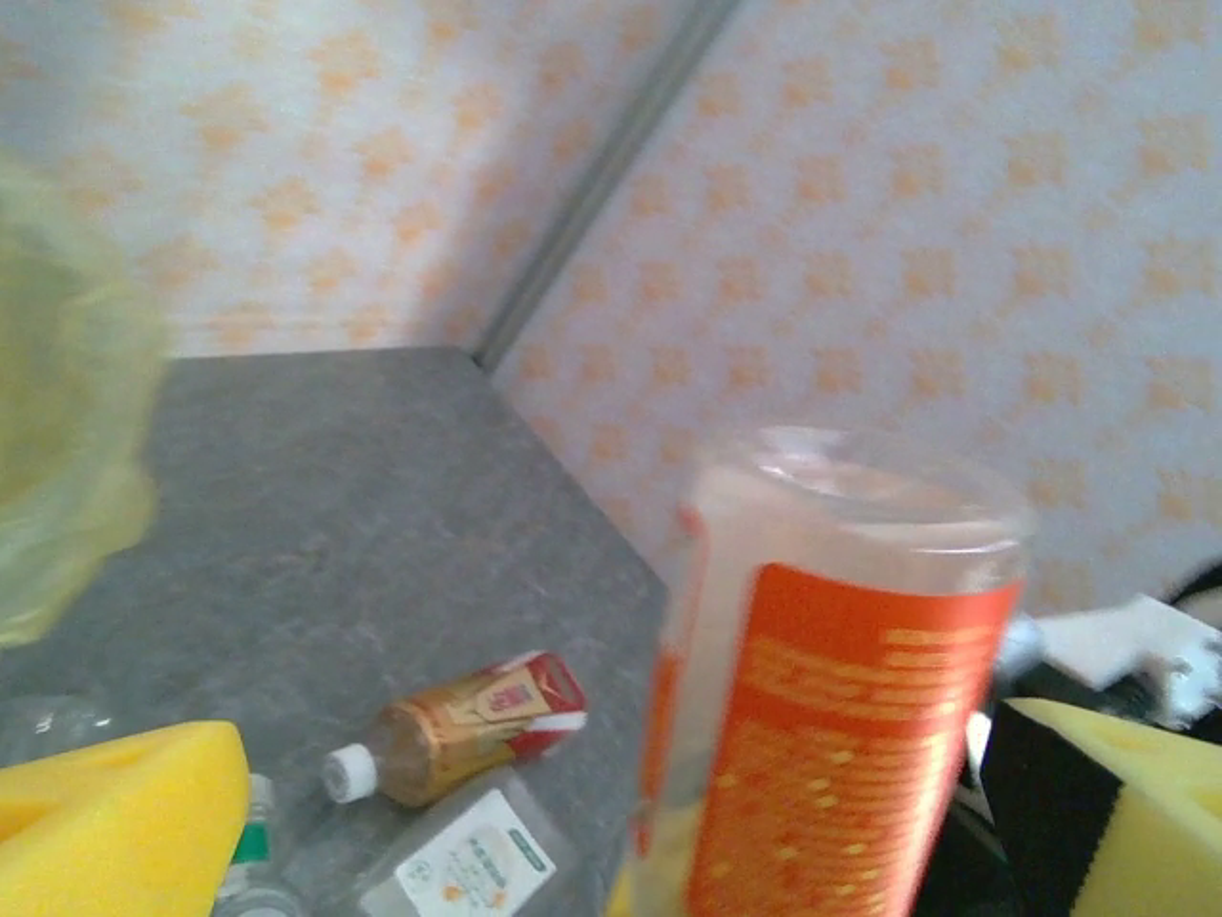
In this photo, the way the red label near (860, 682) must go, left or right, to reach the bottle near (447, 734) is left.
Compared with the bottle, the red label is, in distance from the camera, closer.
